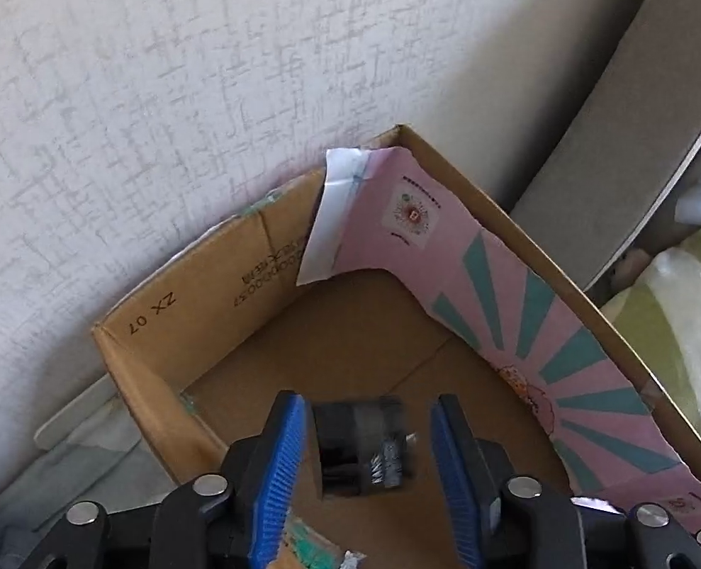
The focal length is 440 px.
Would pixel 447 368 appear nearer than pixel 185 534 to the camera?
No

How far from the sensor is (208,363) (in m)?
0.225

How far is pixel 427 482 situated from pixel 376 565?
53 mm

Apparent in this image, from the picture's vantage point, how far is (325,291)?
0.832ft

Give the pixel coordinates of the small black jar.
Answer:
(361, 455)

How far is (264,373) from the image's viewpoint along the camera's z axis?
230mm

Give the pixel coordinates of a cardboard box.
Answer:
(241, 294)

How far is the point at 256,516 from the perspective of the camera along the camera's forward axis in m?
0.068

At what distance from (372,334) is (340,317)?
0.020m

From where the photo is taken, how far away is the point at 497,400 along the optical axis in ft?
0.744

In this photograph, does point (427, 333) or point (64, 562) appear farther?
point (427, 333)

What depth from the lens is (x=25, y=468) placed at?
184 millimetres

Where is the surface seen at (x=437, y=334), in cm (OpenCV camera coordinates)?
(5.0, 2.8, 24.3)

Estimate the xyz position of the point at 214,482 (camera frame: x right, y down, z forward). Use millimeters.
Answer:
(-26, 37, 74)

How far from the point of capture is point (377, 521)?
0.652 ft

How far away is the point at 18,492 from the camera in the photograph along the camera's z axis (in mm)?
181

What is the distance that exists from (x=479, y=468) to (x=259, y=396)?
16.2 cm

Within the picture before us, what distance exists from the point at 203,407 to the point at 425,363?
0.408 ft
